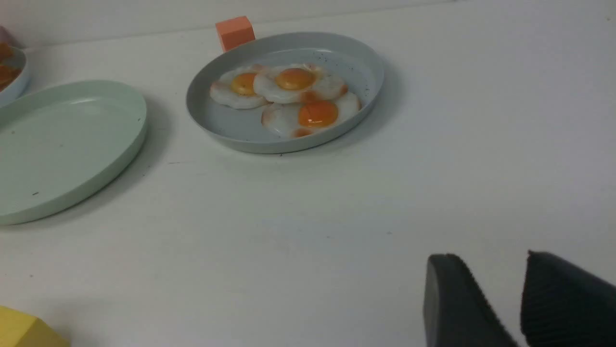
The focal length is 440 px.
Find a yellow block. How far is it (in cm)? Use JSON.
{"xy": [24, 329], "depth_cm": 24.5}
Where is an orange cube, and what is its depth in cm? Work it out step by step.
Location: (235, 32)
Edge pixels: (219, 38), (252, 27)
Apparent size = √((252 - 219)² + (38 - 27)²) = 35 px
Actual size ≈ 3.9 cm
Distance from the camera = focal length × actual size / apparent size = 440 × 3.9 / 35 = 49.0 cm
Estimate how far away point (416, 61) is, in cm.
48.6
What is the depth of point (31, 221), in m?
0.364
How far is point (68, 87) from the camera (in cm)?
49.1
